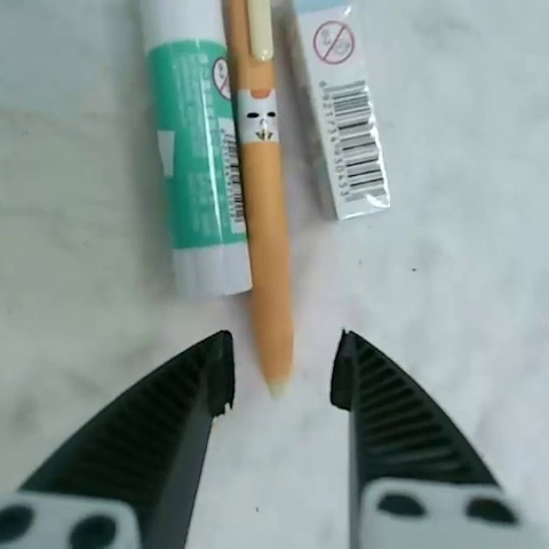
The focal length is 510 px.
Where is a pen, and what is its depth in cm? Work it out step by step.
Pixel: (268, 228)
Endpoints: (244, 197), (284, 193)
Size in pixels = √((284 − 244)² + (197 − 193)²) = 40 px
True size ≈ 1.2 cm
Depth = focal length × true size / size in pixels = 510 × 1.2 / 40 = 15.3 cm
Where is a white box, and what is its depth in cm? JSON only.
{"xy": [343, 114], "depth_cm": 14.7}
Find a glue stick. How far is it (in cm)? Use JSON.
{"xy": [200, 149], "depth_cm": 14.1}
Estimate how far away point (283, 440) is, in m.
0.17
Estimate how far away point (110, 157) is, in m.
0.15
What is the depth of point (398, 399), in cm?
10.8
